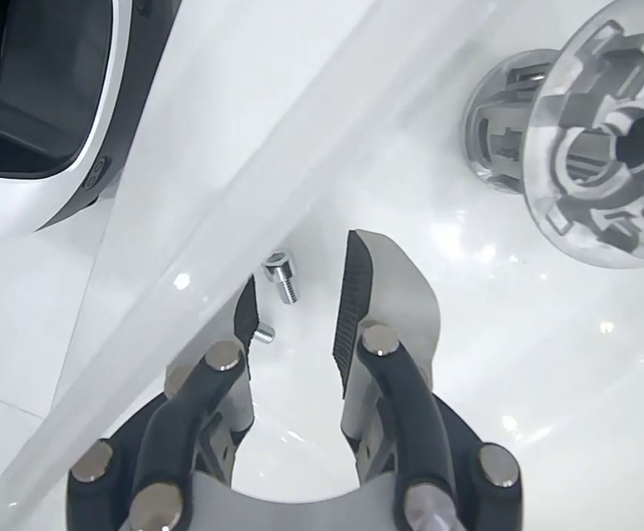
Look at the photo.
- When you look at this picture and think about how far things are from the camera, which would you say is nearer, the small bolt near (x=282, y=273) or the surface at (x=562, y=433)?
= small bolt near (x=282, y=273)
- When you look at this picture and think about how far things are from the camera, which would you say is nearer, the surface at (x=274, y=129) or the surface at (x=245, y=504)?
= surface at (x=245, y=504)
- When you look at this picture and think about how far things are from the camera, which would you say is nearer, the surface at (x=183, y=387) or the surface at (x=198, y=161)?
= surface at (x=183, y=387)
